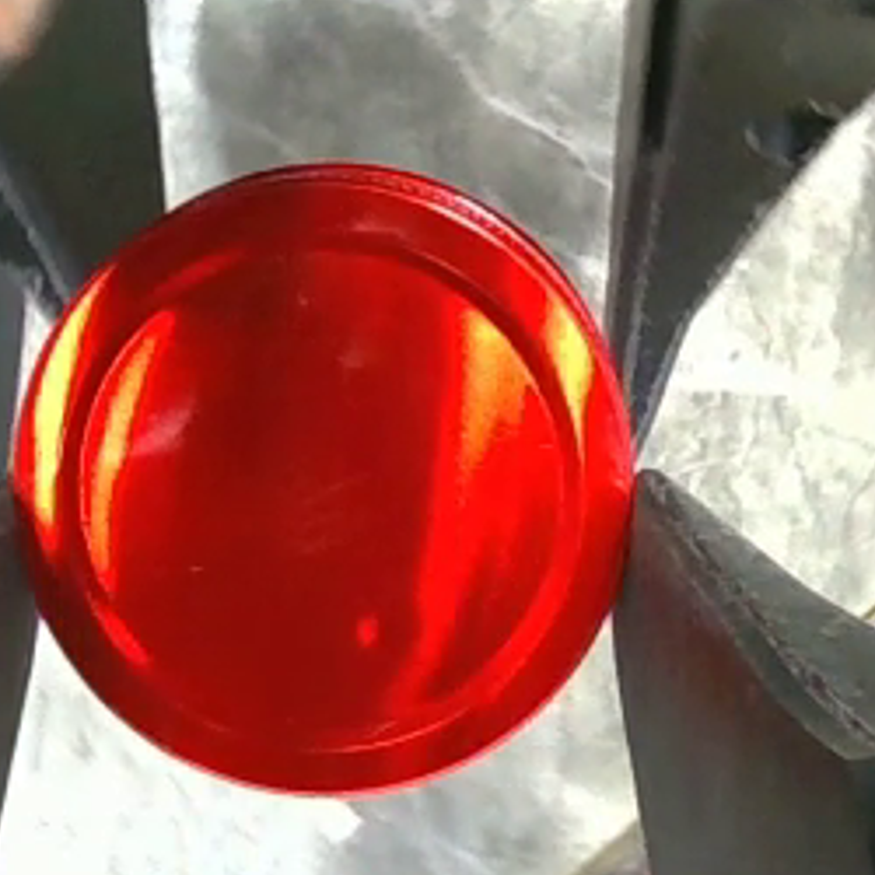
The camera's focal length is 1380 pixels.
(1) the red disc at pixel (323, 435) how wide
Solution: 2.4in
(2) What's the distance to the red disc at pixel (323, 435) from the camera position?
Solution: 5.3in
